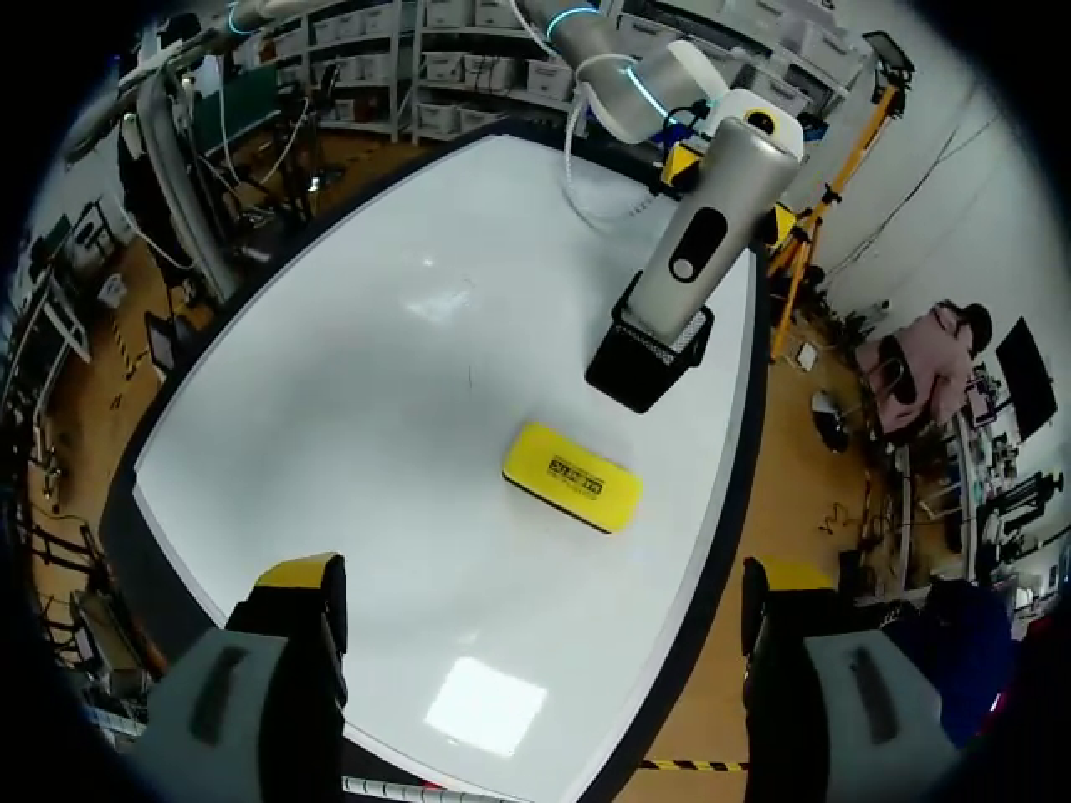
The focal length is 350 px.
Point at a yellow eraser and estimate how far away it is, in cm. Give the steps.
Position in the image: (556, 469)
Opposite edges: (512, 445), (631, 511)
Span in pixels = √((631 − 512)² + (511 − 445)²) = 136 px
Physical span ≈ 10.9 cm
Distance = focal length × physical span / span in pixels = 350 × 10.9 / 136 = 28.1 cm
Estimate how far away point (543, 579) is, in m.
0.258
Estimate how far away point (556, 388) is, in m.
0.333
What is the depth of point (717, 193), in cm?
14.6
